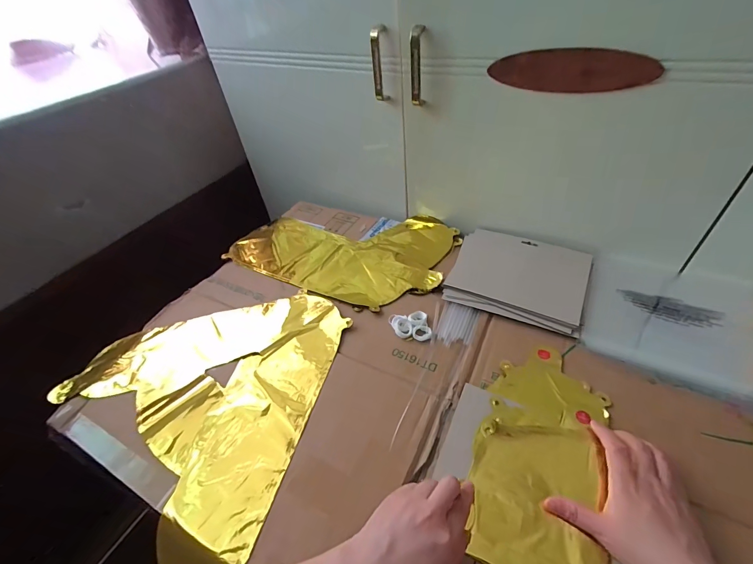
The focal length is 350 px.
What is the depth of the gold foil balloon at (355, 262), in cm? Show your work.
Edges: (223, 255), (448, 253)
True size ≈ 42.5 cm
Size in pixels = √((448 − 223)² + (255 − 253)²) = 225 px
Distance = focal length × true size ÷ size in pixels = 350 × 42.5 ÷ 225 = 66.1 cm
